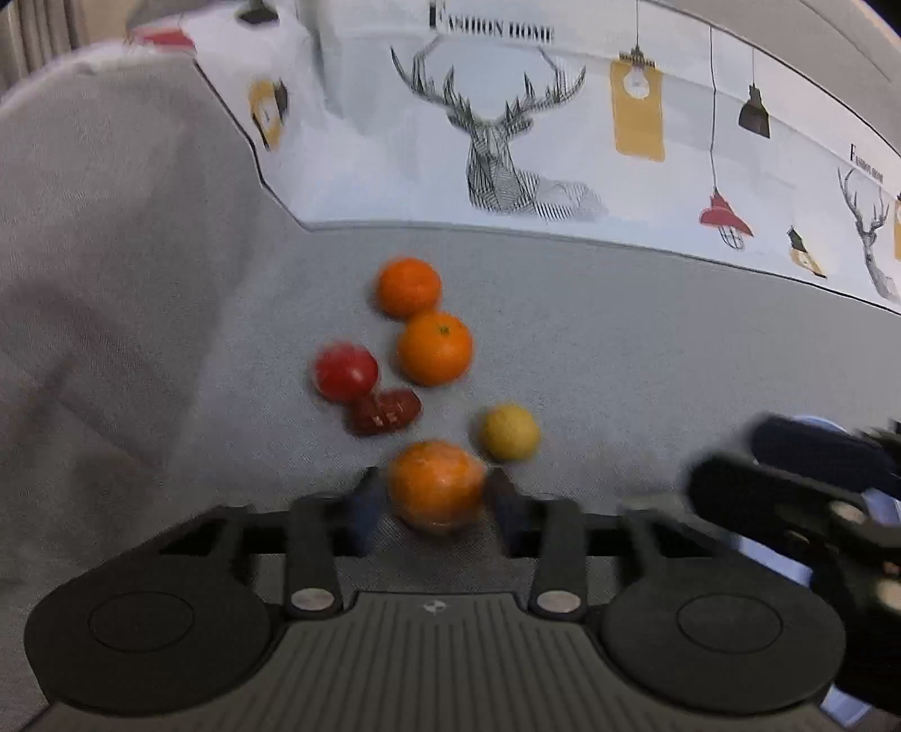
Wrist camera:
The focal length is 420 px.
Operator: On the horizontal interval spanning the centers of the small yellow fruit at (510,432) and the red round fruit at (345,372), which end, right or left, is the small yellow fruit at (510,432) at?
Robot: Right
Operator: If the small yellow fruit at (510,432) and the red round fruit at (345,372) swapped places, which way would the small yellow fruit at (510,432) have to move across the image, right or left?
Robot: Left
